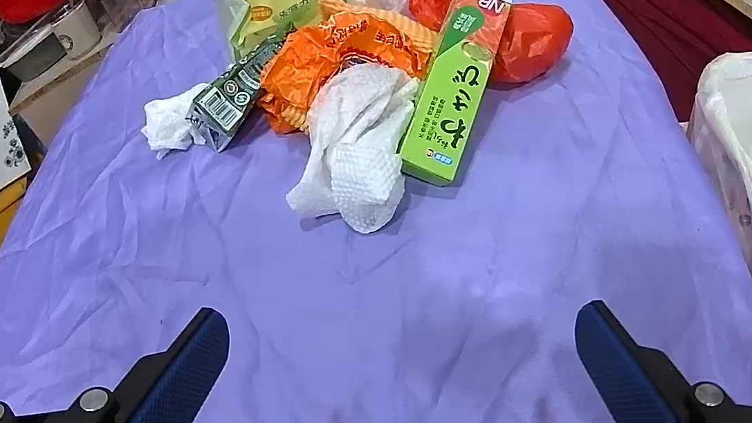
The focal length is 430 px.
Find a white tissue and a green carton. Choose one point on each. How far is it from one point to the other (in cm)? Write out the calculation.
White tissue: pixel (360, 115), depth ≈ 27.2 cm
Green carton: pixel (437, 137), depth ≈ 27.2 cm
Gap in the image plane ≈ 5.2 cm
Depth gap = 27.2 − 27.2 = 0.0 cm
Total distance = √(gap in the image plane² + depth gap²) = √(5.2² + 0.0²) = 5.2 cm
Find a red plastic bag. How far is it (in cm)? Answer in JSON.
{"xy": [537, 31], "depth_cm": 30.8}
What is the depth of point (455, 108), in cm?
27.7
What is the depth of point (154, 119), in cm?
32.3
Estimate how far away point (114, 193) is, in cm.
32.4
